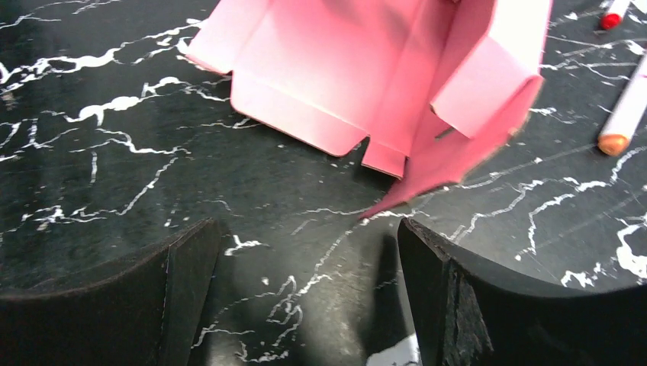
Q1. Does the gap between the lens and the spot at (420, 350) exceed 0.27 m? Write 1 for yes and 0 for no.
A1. 0

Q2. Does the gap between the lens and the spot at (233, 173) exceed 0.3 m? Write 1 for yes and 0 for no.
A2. 0

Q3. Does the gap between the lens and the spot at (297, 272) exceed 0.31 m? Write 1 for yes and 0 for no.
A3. 0

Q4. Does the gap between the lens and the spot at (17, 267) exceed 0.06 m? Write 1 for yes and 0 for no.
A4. 1

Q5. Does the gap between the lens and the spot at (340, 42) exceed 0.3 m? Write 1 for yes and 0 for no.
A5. 0

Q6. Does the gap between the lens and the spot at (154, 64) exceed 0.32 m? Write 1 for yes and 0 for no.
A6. 0

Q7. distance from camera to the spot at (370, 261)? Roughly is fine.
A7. 0.15 m

